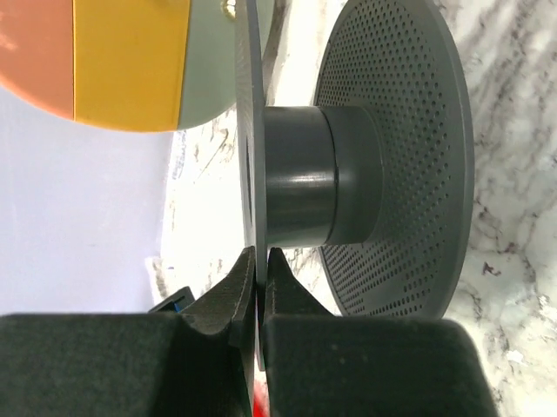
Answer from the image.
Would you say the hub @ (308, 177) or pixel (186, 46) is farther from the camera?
pixel (186, 46)
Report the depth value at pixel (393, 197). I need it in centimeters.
approximately 15.6 cm
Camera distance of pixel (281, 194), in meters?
approximately 0.157 m
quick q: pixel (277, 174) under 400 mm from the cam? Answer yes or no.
yes
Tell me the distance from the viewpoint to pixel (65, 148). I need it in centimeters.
approximately 52.3 cm
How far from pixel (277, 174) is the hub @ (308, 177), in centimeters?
approximately 1.5 cm
